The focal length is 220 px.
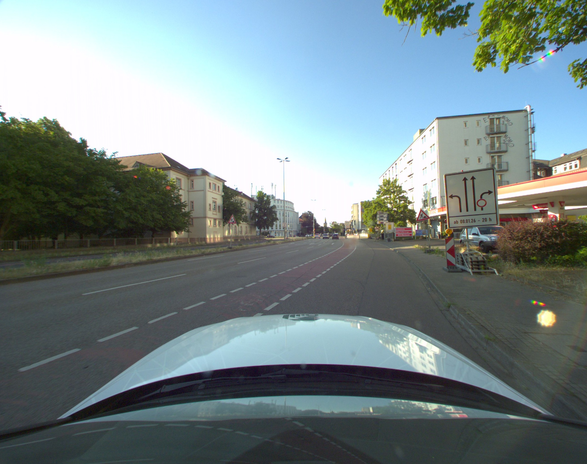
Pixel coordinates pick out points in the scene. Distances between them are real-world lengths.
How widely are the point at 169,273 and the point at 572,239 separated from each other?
14.1 metres

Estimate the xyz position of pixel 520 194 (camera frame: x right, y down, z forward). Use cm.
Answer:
(1563, -248, 1539)

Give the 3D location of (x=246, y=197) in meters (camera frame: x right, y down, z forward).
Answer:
(-15.52, -9.76, 66.42)

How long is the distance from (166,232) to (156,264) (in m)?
30.4

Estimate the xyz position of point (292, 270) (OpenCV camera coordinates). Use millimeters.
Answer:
(-191, 1609, 9026)

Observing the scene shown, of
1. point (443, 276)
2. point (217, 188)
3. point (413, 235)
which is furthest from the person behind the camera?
point (217, 188)

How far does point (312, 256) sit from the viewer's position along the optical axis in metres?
14.5

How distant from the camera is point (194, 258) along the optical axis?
13329 mm

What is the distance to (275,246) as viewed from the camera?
2628 centimetres

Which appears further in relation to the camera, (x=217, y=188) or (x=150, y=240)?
(x=217, y=188)

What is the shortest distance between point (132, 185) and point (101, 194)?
340 cm

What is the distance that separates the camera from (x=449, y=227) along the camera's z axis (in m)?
8.13

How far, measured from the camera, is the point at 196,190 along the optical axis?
40716 millimetres

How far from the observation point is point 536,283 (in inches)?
207

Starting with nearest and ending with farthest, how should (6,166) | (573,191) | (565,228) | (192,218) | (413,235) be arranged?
(565,228)
(573,191)
(6,166)
(413,235)
(192,218)

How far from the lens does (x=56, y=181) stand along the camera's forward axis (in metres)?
18.7

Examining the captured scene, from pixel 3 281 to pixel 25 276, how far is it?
47cm

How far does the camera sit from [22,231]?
76.8 feet

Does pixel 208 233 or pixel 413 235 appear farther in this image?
pixel 208 233

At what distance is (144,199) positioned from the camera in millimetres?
23813

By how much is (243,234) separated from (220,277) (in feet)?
192

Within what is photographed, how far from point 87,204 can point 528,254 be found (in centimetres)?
2972

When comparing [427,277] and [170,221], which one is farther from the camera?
[170,221]
